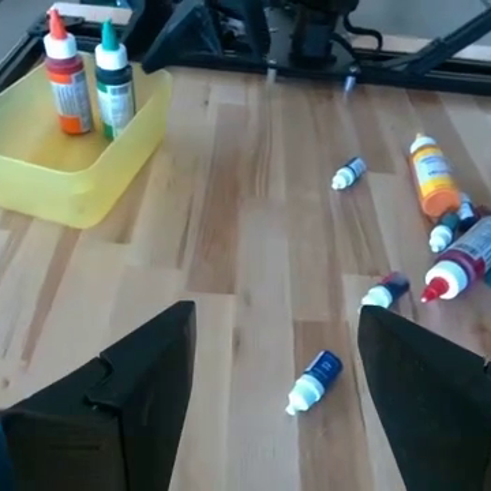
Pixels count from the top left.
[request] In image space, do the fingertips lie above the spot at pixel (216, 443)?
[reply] Yes.
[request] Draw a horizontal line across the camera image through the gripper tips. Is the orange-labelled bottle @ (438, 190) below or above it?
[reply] Above.
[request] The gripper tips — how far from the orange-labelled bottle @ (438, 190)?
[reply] 36.2 cm.
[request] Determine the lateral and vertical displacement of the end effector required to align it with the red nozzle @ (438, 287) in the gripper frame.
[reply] Right 14.1 cm and down 9.1 cm.
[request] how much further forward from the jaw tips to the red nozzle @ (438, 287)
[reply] 21.9 cm.
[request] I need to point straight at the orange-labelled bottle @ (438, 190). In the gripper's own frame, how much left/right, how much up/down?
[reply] Right 17.2 cm and down 3.5 cm.
